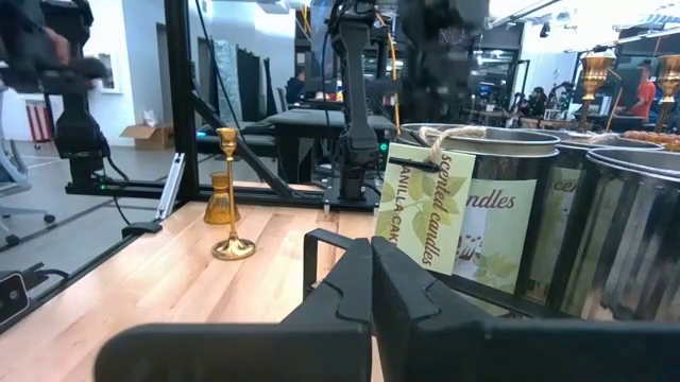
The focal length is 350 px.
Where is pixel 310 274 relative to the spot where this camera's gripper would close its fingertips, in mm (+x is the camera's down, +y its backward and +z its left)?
(28, -88, 26)

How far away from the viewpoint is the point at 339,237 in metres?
0.185

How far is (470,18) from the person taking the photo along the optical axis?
427mm

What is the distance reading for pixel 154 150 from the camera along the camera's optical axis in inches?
181.80

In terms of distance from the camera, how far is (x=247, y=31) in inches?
204.61

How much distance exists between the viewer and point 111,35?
4567 millimetres

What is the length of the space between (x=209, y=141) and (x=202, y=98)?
0.504 metres

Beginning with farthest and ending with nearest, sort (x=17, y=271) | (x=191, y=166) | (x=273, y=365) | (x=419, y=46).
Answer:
(x=191, y=166)
(x=419, y=46)
(x=17, y=271)
(x=273, y=365)

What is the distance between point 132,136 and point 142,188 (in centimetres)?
475.0

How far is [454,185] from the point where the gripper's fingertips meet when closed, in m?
0.052

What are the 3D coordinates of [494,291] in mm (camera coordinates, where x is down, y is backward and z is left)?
(42, -145, -66)

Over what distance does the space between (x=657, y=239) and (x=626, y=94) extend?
4582 millimetres

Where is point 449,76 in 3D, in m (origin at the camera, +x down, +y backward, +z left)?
(-0.164, -0.485, -0.159)

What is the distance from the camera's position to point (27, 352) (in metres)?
0.329

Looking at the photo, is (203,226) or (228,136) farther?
(203,226)

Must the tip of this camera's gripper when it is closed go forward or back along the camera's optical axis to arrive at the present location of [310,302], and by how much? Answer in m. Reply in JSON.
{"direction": "back", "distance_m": 0.045}

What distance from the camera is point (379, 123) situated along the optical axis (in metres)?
1.206

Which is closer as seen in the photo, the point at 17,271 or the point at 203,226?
the point at 17,271

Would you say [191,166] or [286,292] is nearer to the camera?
[286,292]

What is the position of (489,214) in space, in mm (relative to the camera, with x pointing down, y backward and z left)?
(9, -145, -64)

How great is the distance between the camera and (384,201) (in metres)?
0.152

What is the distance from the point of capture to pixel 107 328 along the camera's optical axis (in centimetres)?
36.7

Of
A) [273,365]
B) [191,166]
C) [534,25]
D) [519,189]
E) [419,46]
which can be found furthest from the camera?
[534,25]

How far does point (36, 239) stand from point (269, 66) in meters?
3.986

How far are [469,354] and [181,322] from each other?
0.407 m

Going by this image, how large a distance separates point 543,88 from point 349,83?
5.215 m

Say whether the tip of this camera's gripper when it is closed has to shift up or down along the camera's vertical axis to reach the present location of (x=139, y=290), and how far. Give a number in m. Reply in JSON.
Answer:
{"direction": "down", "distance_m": 0.106}
